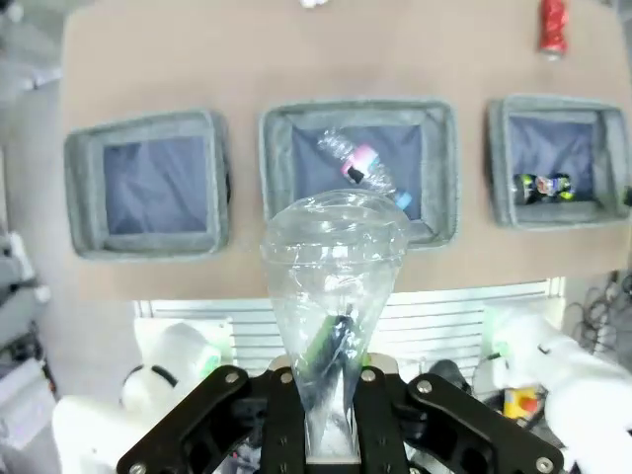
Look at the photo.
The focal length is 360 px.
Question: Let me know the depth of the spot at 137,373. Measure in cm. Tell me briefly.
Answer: Estimated at 57.9 cm.

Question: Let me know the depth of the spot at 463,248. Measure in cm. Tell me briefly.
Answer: Estimated at 59.1 cm.

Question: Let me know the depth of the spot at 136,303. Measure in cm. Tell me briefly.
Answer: Estimated at 78.0 cm.

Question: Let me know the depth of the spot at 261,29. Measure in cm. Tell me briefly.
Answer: Estimated at 52.0 cm.

